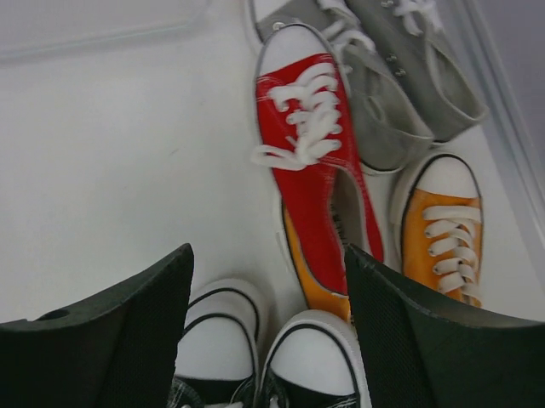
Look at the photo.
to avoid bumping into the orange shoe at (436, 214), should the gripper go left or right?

Left.

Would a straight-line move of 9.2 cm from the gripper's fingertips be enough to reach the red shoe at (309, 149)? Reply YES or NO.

NO.

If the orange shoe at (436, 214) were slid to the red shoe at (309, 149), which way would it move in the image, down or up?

Up.

